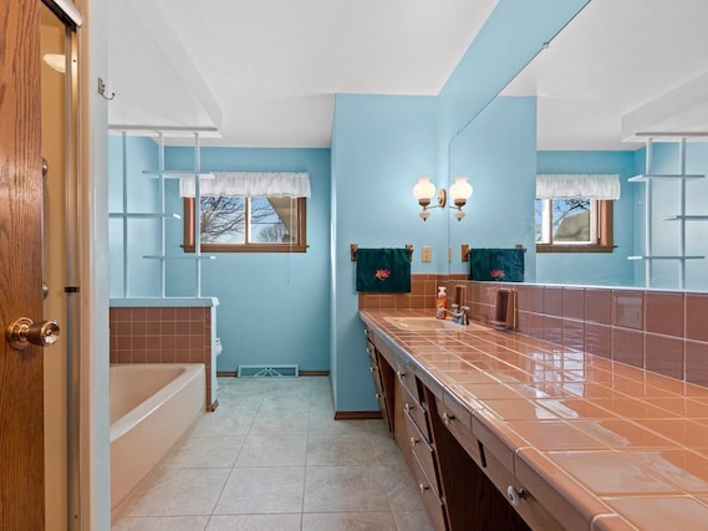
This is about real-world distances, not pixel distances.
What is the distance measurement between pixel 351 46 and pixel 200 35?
0.84 m

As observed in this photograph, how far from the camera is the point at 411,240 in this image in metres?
3.12

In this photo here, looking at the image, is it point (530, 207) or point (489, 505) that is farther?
point (530, 207)

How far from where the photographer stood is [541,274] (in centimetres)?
180

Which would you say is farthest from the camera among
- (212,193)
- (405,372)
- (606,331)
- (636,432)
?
(212,193)

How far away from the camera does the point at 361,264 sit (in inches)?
120

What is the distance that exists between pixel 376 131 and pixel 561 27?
5.27ft

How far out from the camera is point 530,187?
1.83 m

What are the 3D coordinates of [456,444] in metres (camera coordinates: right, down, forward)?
(0.33, 0.57, 1.37)

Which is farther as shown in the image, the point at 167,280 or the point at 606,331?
the point at 167,280

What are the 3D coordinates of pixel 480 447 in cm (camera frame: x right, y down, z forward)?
(28, 40, 94)

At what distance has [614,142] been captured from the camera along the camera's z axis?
1.24 meters

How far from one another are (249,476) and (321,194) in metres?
2.89

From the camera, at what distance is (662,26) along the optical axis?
3.65ft

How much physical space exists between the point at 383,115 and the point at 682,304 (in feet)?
8.00

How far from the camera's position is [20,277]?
96 cm

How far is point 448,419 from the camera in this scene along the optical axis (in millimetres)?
1130

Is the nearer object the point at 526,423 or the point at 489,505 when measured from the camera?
the point at 526,423

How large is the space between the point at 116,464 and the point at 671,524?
2036mm

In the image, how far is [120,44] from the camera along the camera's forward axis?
212cm

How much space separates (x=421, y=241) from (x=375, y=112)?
3.27ft

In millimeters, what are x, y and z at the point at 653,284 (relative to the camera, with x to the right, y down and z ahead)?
(810, 50, 1162)

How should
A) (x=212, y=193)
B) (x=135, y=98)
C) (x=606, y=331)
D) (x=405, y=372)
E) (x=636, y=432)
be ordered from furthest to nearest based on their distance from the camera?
(x=212, y=193) → (x=135, y=98) → (x=405, y=372) → (x=606, y=331) → (x=636, y=432)
